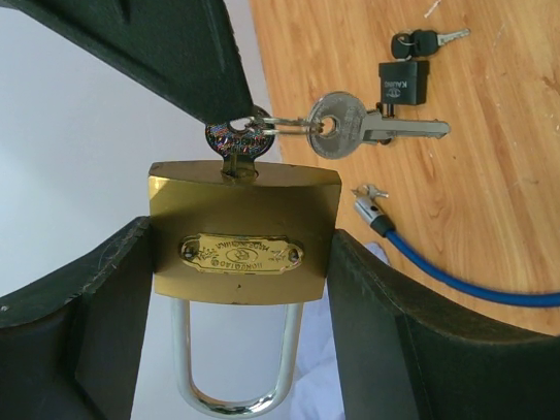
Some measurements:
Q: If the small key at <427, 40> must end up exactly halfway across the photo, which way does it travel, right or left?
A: Left
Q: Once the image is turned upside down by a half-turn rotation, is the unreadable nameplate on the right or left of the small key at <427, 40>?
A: Right
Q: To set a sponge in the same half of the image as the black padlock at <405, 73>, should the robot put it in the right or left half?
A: Right
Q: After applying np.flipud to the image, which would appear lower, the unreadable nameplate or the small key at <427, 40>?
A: The small key
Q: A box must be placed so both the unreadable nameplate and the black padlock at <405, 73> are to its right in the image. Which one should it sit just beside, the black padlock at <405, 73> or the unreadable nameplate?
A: The unreadable nameplate
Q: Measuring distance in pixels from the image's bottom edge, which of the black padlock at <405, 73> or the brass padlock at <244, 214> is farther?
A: The black padlock
